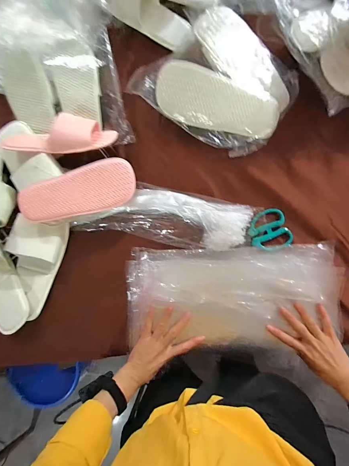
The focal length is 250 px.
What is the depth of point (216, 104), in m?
0.527
